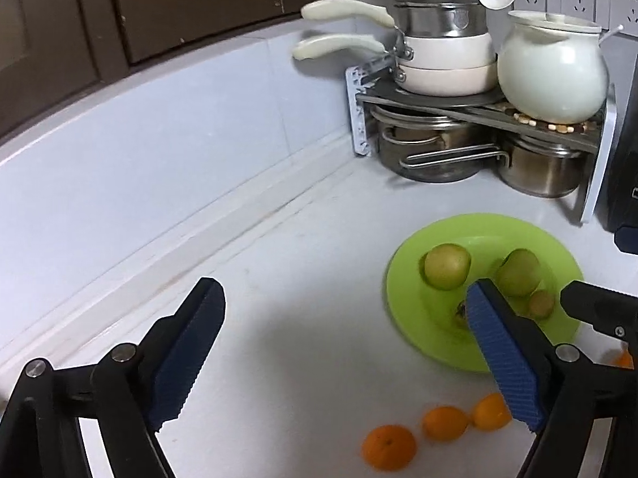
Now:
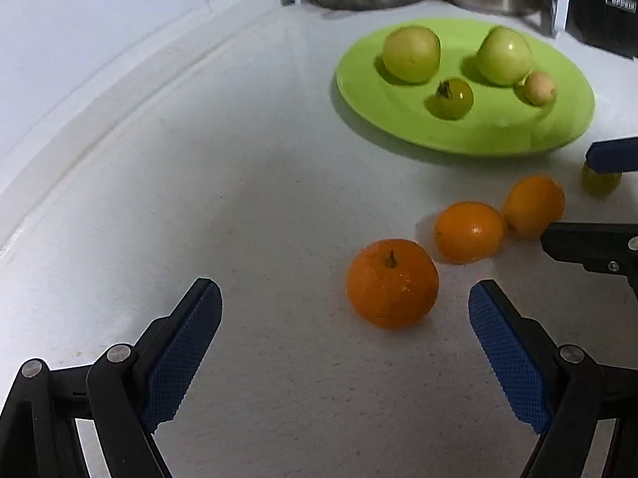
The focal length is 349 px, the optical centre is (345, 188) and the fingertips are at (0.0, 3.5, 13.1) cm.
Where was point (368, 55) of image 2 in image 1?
[416, 253]
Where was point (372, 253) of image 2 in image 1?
[379, 434]
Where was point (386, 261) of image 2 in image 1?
[386, 442]
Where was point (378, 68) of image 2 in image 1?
[421, 268]
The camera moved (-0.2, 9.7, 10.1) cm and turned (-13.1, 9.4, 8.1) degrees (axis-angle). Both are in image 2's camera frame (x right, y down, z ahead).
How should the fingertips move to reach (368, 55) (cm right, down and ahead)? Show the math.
In image 1: (416, 253)
Lens distortion: too large to triangulate
Depth by eye ~ 29.9 cm
Right of the camera ~ 2.1 cm
Down from the camera ~ -12.1 cm
From the fingertips = (right, down, depth) - fingertips = (2.1, -12.1, 29.9) - (0.0, 3.5, 13.1) = (2.1, -15.6, 16.8) cm
Would closing now pinch that exact spot? no
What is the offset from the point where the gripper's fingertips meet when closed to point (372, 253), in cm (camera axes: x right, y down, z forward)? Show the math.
In image 1: (379, 434)
Lens distortion: too large to triangulate
Depth by eye ~ 14.4 cm
Right of the camera = (x - centre x) * depth / focal length = (372 - 345) * 14.4 / 349 = 1.1 cm
Down from the camera = (y - centre y) * depth / focal length = (253 - 188) * 14.4 / 349 = 2.7 cm
From the fingertips = (right, down, depth) - fingertips = (1.1, 2.7, 14.4) - (0.0, 3.5, 13.1) = (1.1, -0.8, 1.3) cm
Would closing now pinch that exact spot? maybe
